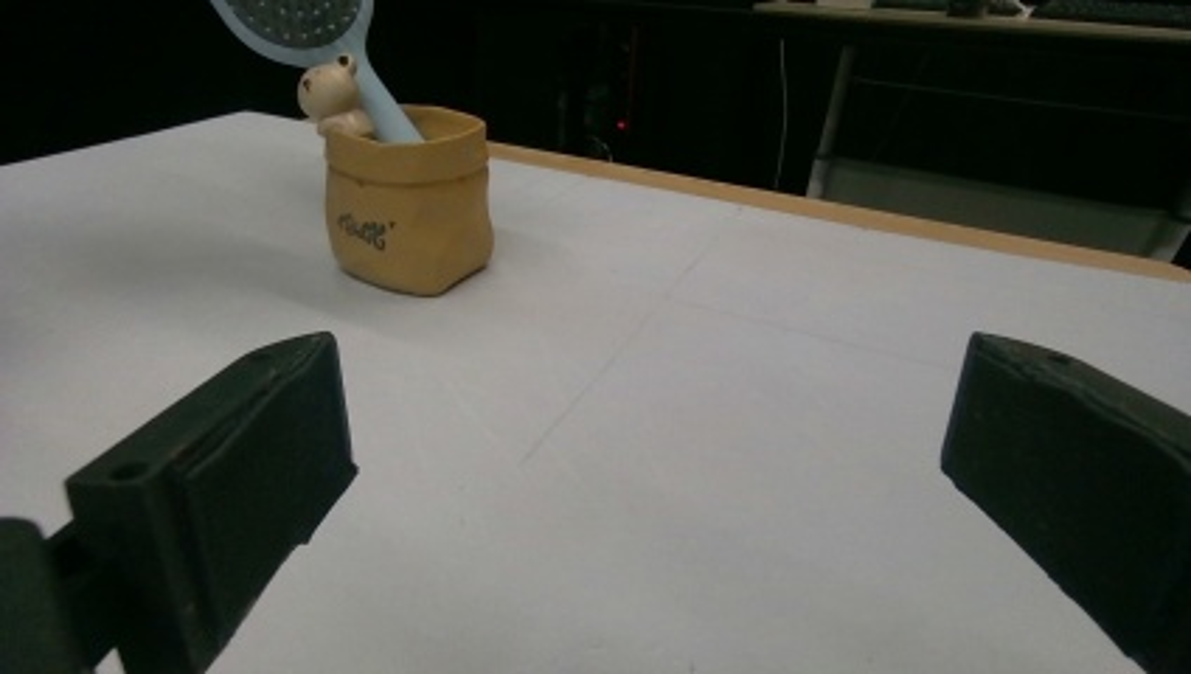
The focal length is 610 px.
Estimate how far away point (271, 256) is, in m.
0.340
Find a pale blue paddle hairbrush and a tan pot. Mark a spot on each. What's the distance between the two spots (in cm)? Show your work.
Pale blue paddle hairbrush: at (299, 32), depth ≈ 27.8 cm
Tan pot: at (408, 189), depth ≈ 27.6 cm
Offset in the image plane ≈ 9.0 cm
Depth offset = 27.8 − 27.6 = 0.2 cm
Total distance = √(offset in the image plane² + depth offset²) = √(9.0² + 0.2²) = 9.0 cm
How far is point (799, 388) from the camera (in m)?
0.250
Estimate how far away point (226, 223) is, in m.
0.378
